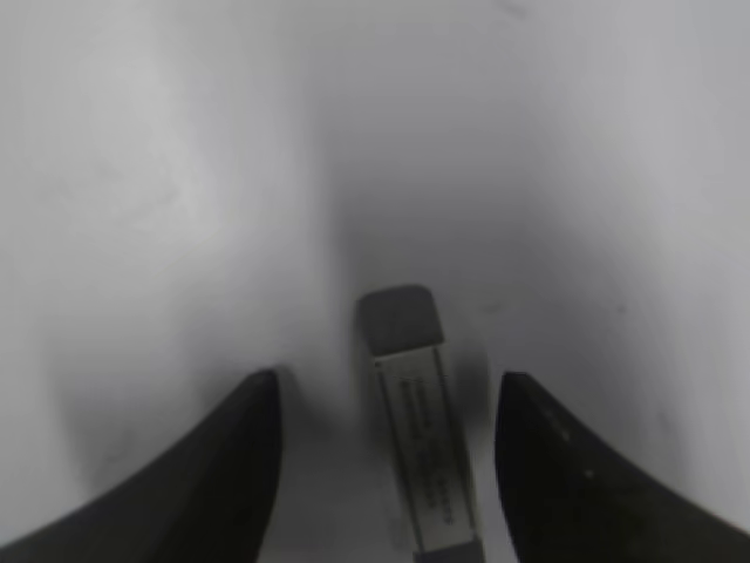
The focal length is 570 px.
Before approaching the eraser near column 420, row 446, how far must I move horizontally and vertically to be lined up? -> Right: 7 millimetres, down: 8 millimetres
